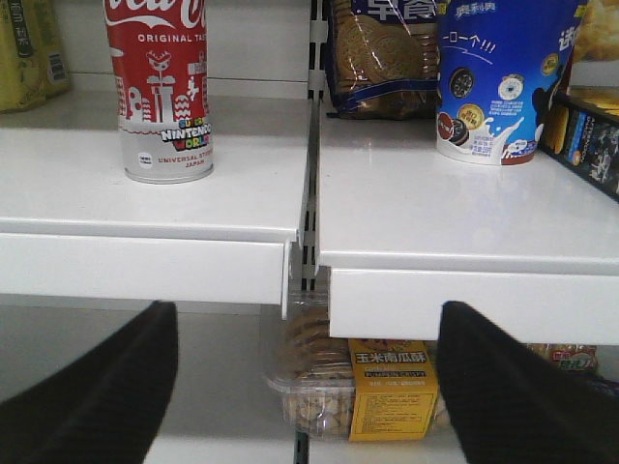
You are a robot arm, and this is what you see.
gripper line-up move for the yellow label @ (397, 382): 7.8 cm to the right / 21.4 cm down
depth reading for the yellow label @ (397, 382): 41.9 cm
